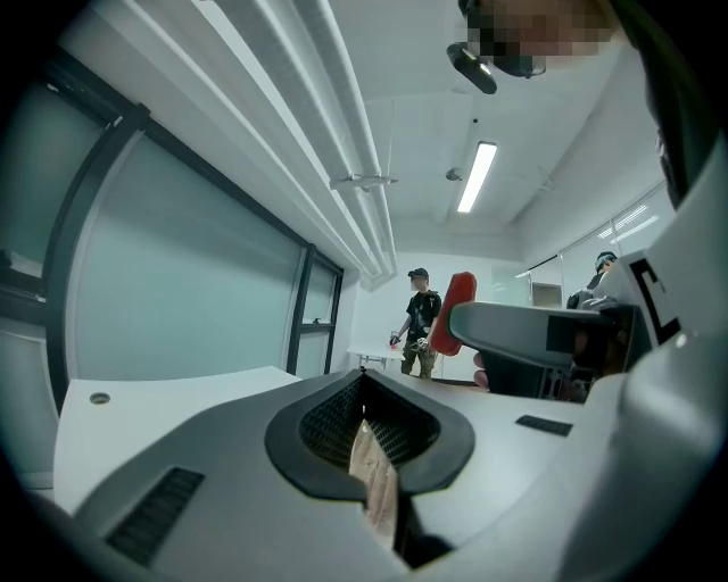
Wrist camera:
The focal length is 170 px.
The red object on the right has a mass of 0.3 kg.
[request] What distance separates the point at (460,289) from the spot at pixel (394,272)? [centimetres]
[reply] Around 316cm
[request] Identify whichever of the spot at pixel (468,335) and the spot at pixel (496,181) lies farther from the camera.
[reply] The spot at pixel (496,181)
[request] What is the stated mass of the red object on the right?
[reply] 0.3 kg
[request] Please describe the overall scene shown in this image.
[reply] The image presents a bright indoor room with white walls, exposed white ceiling pipes and large frosted panels in dark frames on the left. A grey gripper with black jaws occupies the foreground, and a red object is visible beside another grey device on the right. A person wearing a dark cap and a black shirt stands near a white table in the background.
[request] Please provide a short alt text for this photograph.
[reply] A wide-angle view from a gripper in a bright white room with frosted glass panels and people in the background.
